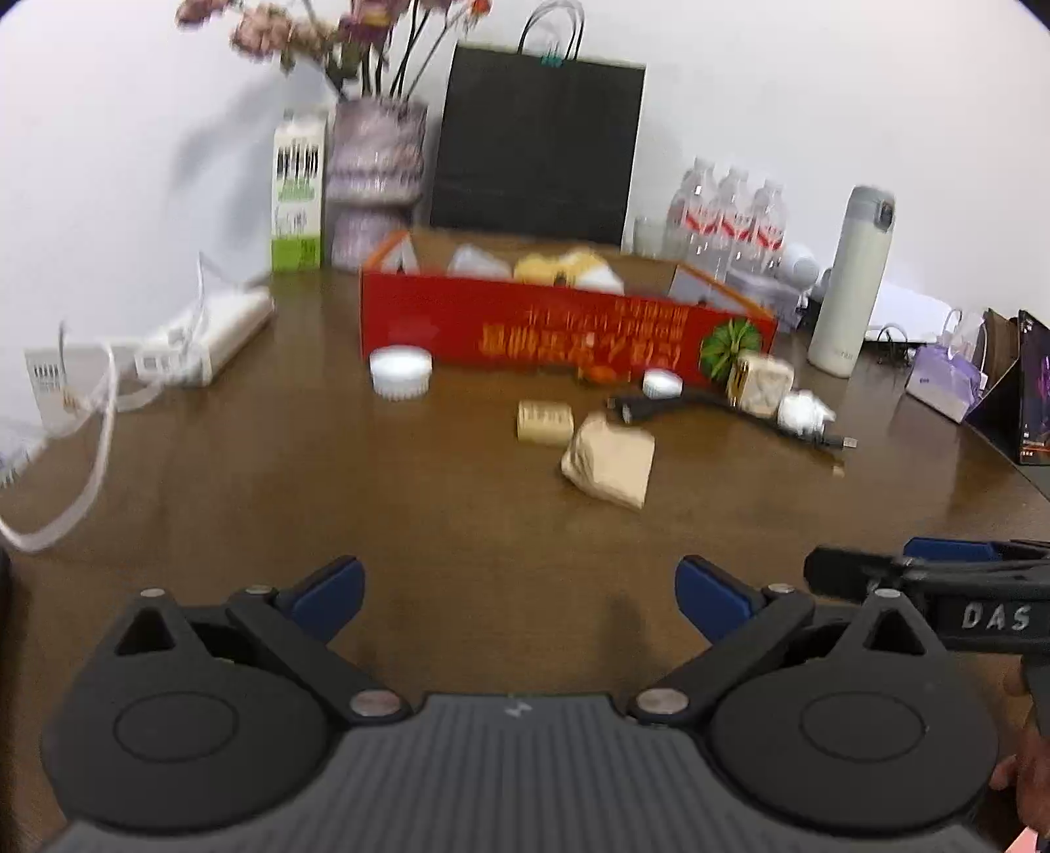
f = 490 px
<question>Suppose the photo fades out column by column, beginning on the right. Is the power strip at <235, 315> gone before the middle of the picture?</question>
<answer>no</answer>
<question>A sideways reach starts at the power strip and ends at the white bottle cap at <402, 371>. Which image direction is that, right or left?</question>
<answer>right</answer>
